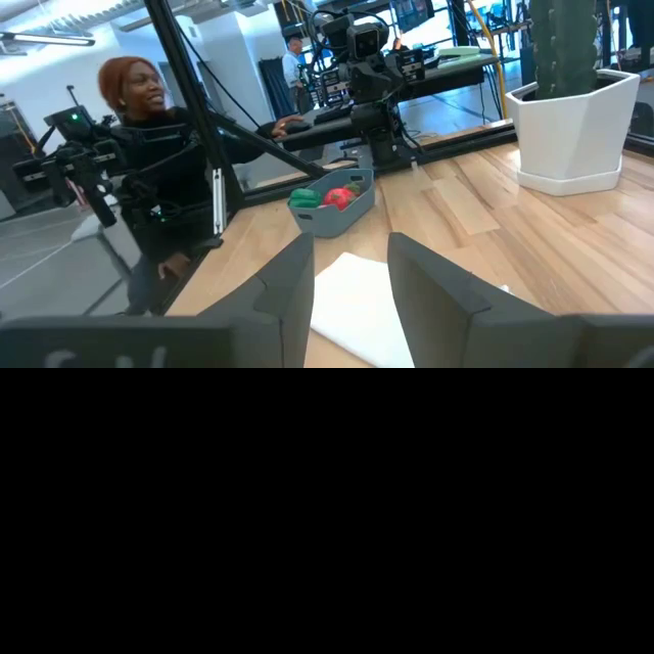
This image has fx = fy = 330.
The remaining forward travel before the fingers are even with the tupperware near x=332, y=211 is 0.368 m.
